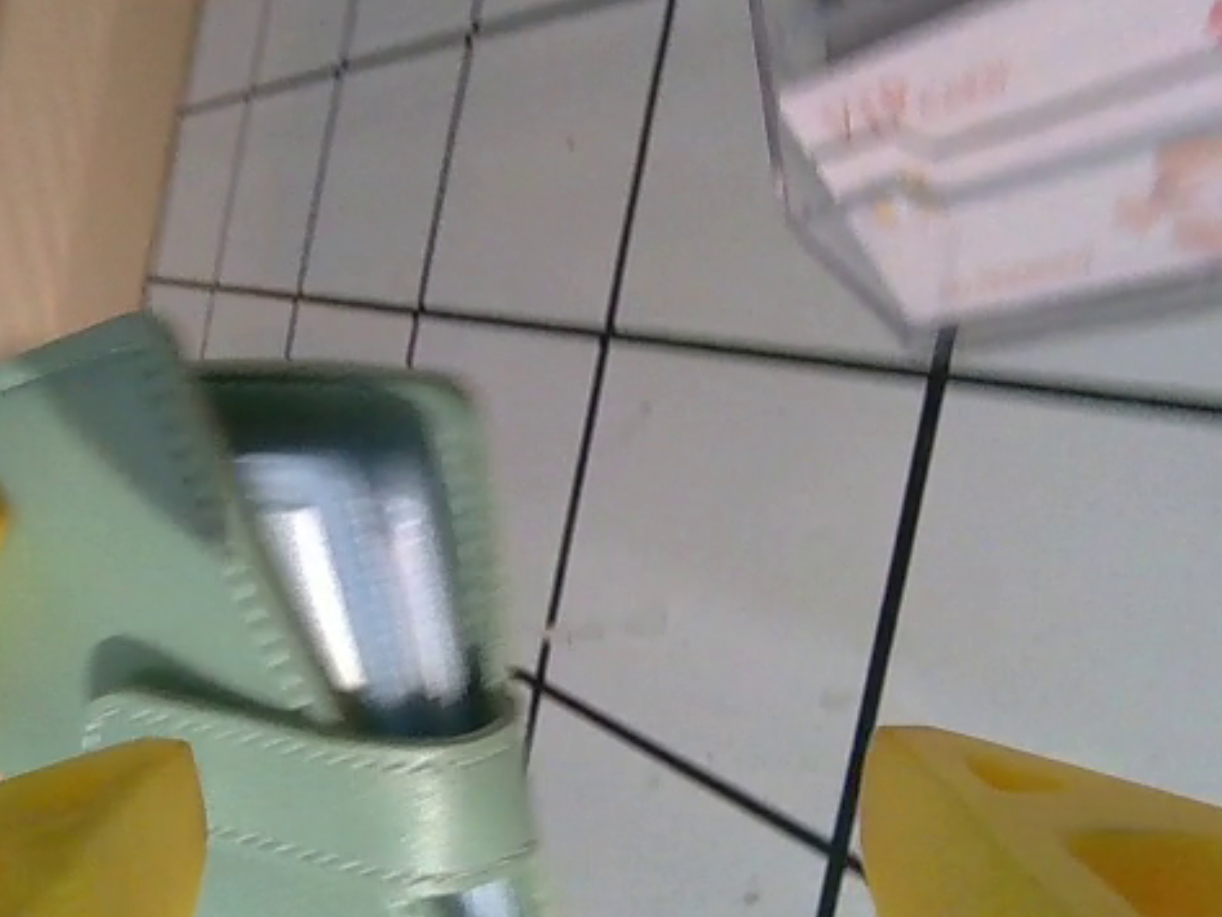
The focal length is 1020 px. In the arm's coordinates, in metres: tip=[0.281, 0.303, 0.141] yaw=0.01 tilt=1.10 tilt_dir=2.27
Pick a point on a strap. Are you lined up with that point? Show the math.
Strap: at (409, 814)
Spot straight below the gripper: (1130, 748)
Gap right in the picture ≈ -0.025 m
Gap up in the picture ≈ -0.004 m
Picture right, in the arm's axes = (cos(yaw), sin(yaw)) = (cos(0.01), sin(0.01)) = (1.000, 0.010)
Picture up, in the arm's axes = (-sin(yaw), cos(yaw)) = (-0.010, 1.000)
Move = gap right * picture right + gap up * picture up = -0.025 * (1.000, 0.010) + (-0.004) * (-0.010, 1.000) = (-0.025, -0.004) m
Goal = tip + move = (0.281, 0.303) + (-0.025, -0.004) = (0.256, 0.299) m
Length of the move = sqrt((-0.025)^2 + (-0.004)^2) = 0.025 m
Lined up (within 0.02 m)? 0.025 >= 0.02, so no
